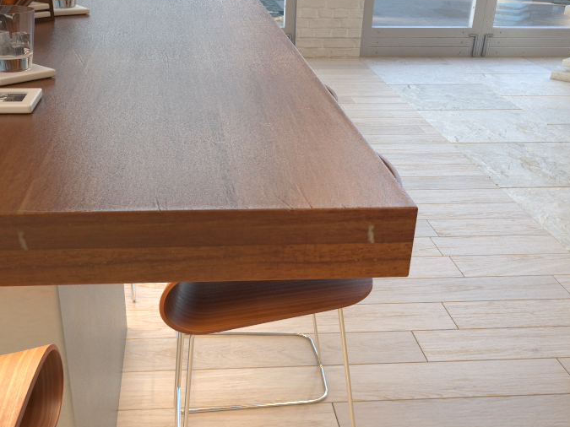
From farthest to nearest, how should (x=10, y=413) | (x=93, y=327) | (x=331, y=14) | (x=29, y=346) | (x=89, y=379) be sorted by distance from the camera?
(x=331, y=14), (x=93, y=327), (x=89, y=379), (x=29, y=346), (x=10, y=413)

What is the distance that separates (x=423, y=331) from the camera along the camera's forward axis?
228 centimetres

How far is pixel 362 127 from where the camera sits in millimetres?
4405

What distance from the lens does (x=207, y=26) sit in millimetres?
1639

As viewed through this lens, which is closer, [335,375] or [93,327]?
[93,327]

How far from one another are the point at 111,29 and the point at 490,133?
10.4ft

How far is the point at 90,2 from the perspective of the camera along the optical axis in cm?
194

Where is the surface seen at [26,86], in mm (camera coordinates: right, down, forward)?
(-377, -184, 1095)

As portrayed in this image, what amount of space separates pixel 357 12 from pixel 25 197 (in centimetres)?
580

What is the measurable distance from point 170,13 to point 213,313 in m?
0.89

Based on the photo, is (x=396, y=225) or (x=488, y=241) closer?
(x=396, y=225)

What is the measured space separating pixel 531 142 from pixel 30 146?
12.4 ft

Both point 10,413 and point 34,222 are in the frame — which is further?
point 10,413

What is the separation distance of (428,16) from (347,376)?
5.42 m

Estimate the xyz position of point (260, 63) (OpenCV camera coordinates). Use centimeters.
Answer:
(-4, -25, 129)

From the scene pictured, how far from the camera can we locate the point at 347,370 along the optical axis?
1432mm

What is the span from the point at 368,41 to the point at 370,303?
427 cm

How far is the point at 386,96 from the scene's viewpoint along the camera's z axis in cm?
513

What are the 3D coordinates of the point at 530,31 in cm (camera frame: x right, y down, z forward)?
(202, -147, 650)

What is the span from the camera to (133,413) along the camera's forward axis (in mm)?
1827

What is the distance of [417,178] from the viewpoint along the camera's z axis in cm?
361

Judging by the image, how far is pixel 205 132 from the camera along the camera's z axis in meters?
0.90

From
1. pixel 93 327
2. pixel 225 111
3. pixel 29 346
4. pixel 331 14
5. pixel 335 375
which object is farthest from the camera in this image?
pixel 331 14
